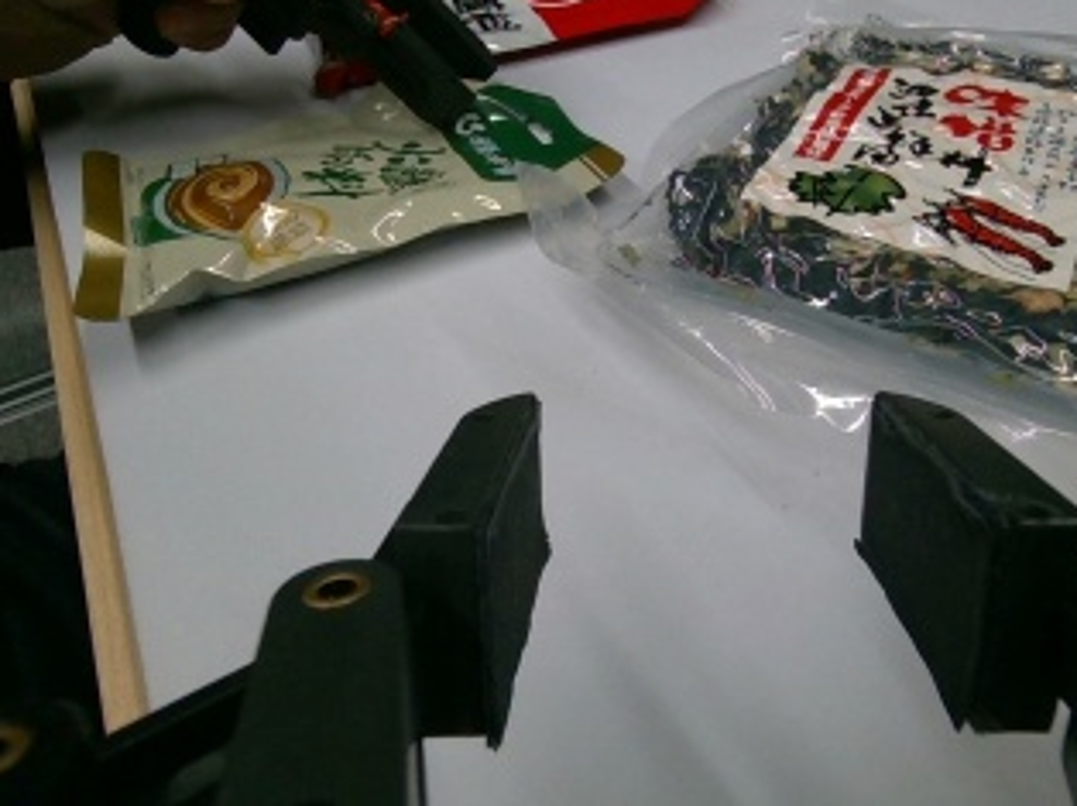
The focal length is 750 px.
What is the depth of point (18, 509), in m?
0.276
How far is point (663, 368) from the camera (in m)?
0.213
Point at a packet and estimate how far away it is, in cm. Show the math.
Location: (234, 217)
Opposite edges: (89, 239), (581, 132)
Span in pixels = sqrt((581 - 89)^2 + (239 - 132)^2) = 504 px
True span ≈ 17.3 cm
Distance = focal length * true span / span in pixels = 750 * 17.3 / 504 = 25.7 cm
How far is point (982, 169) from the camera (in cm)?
24.4
